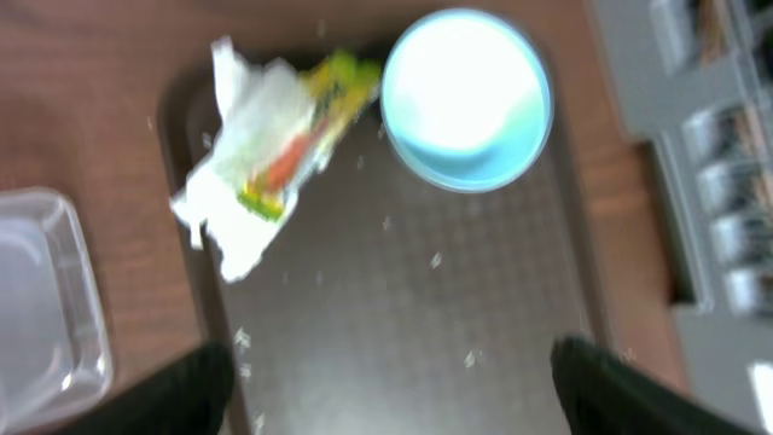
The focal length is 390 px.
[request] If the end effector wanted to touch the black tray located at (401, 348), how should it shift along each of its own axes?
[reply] 1.0 cm right / 14.5 cm down / 15.0 cm forward
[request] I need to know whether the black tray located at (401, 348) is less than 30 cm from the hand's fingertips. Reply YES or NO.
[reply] YES
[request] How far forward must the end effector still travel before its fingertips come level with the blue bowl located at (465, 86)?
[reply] 24.6 cm
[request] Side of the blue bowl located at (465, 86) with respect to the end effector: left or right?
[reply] right
